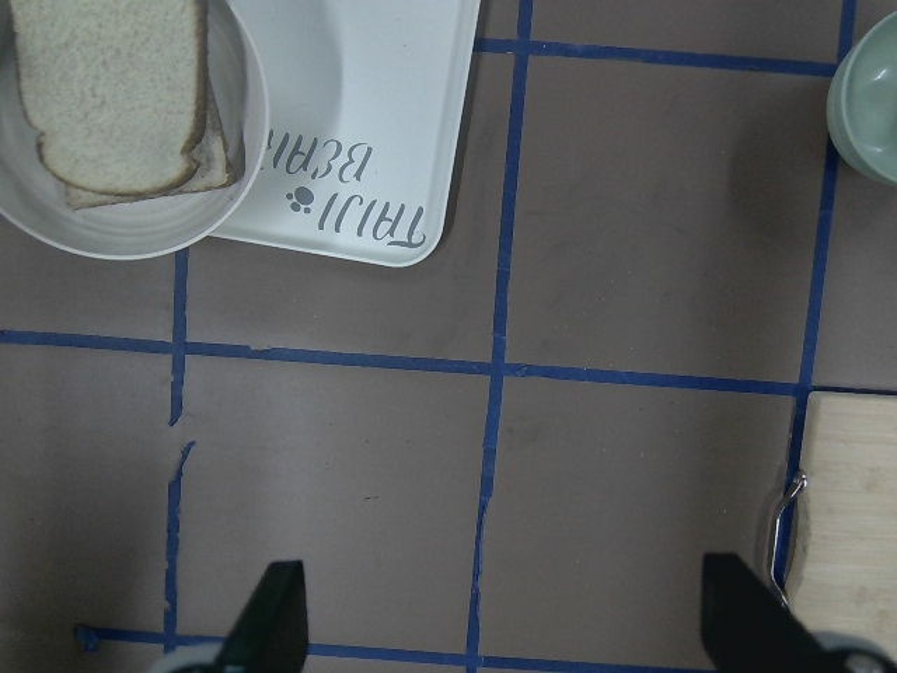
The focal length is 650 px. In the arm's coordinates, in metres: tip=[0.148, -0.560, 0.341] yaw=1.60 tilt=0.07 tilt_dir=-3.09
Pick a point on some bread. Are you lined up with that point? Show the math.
Bread: pixel (114, 70)
Where the gripper would land: (469, 392)
Gap right in the image ~ -0.222 m
Gap up in the image ~ 0.222 m
Image right, in the arm's axes = (cos(yaw), sin(yaw)) = (cos(1.60), sin(1.60)) = (-0.029, 1.000)
Image up, in the arm's axes = (-sin(yaw), cos(yaw)) = (-1.000, -0.029)
Move = gap right * image right + gap up * image up = -0.222 * (-0.029, 1.000) + 0.222 * (-1.000, -0.029) = (-0.216, -0.228) m
New position = tip + move = (0.148, -0.560) + (-0.216, -0.228) = (-0.068, -0.788) m
Length of the move = sqrt((-0.216)**2 + (-0.228)**2) = 0.314 m
Lined up (within 0.02 m)? 0.314 >= 0.02, so no
